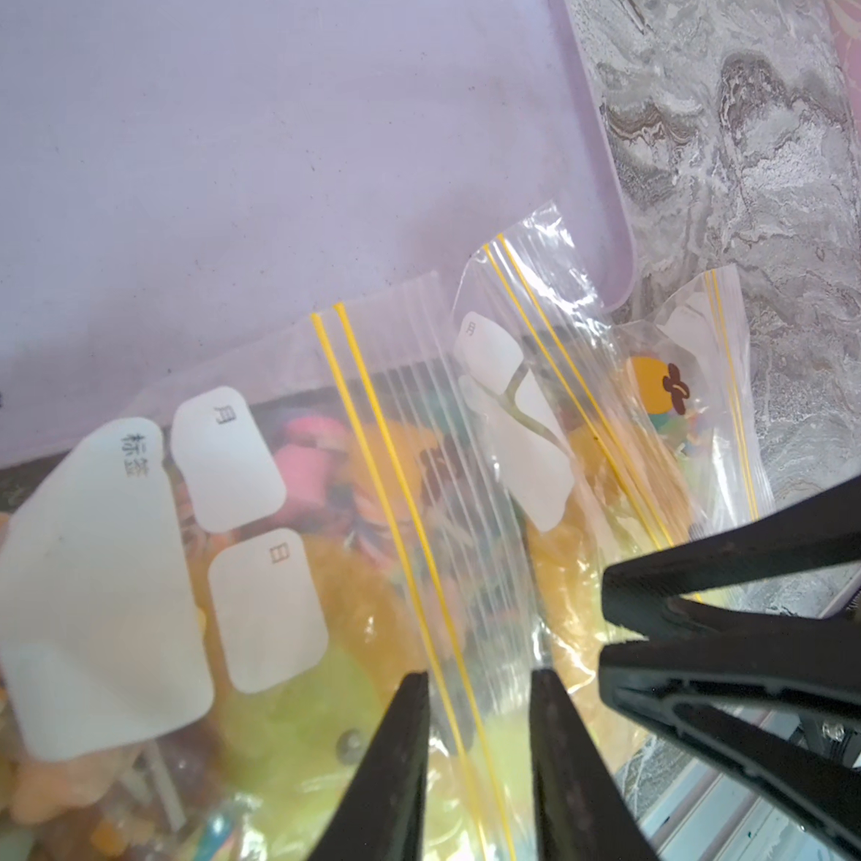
what's the in-plane offset to the lilac tray at pixel (128, 175) from the tool tip's line
Answer in a sentence.
Jog 0.110m to the left and 0.081m up.
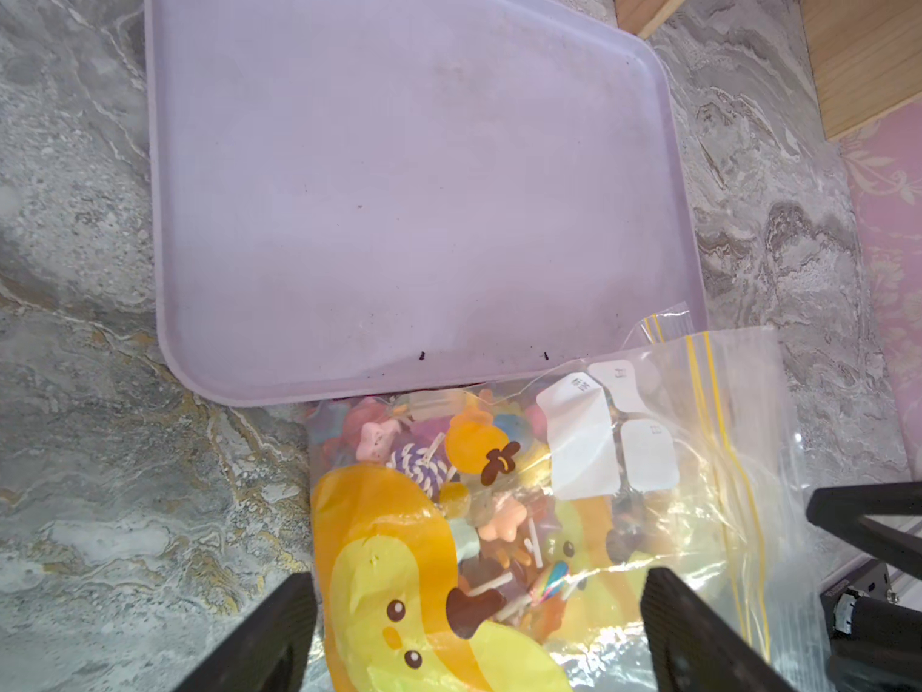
what's the in-plane offset to the lilac tray at pixel (409, 189) from the tool tip's line
Answer in a sentence.
Jog 0.043m to the left and 0.062m up.
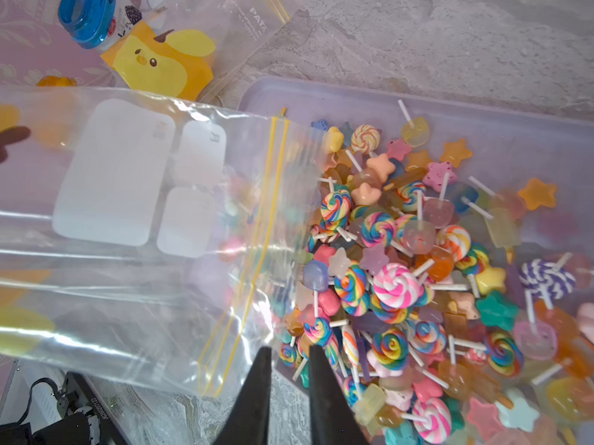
what's the in-plane offset to the shallow lavender tray at pixel (565, 127) from the tool tip's line
Answer in a sentence.
Jog 0.193m to the right and 0.063m up.
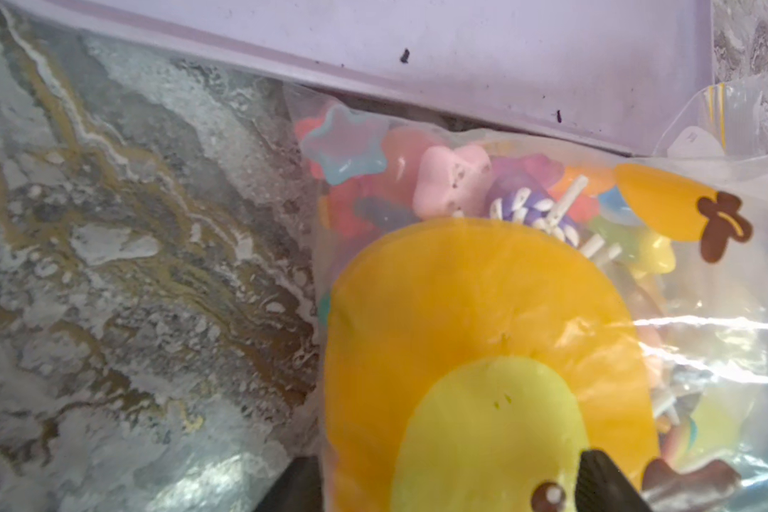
what's the in-plane offset to the candies from the tool tip's line
Answer in a sentence.
Jog 0.002m to the left and 0.047m up.
